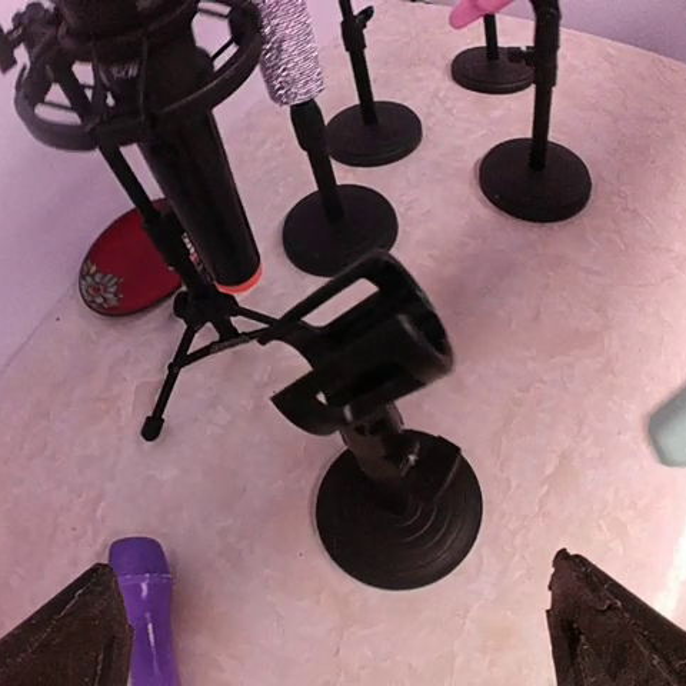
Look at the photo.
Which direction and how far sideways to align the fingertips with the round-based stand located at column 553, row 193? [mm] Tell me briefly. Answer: From here, 211 mm right.
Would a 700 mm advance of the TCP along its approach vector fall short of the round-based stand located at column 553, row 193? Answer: Nope
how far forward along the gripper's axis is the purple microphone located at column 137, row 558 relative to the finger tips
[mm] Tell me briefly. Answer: Roughly 151 mm.
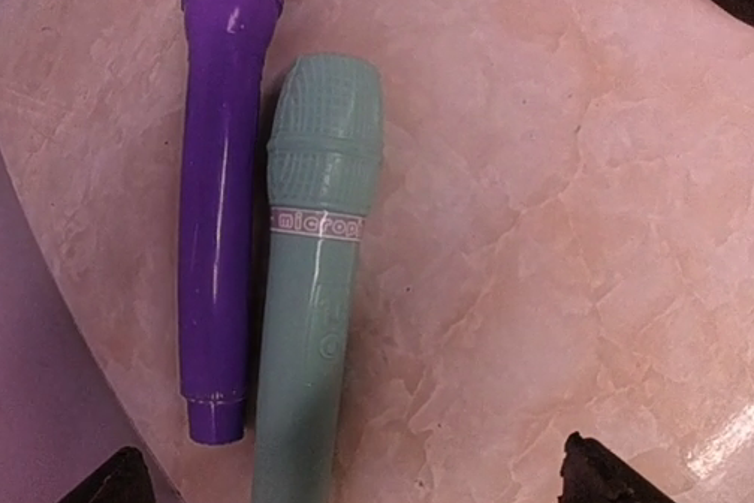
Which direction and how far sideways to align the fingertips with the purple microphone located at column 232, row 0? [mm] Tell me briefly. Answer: From here, 53 mm left.
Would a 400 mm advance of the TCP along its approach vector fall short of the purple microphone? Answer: Nope
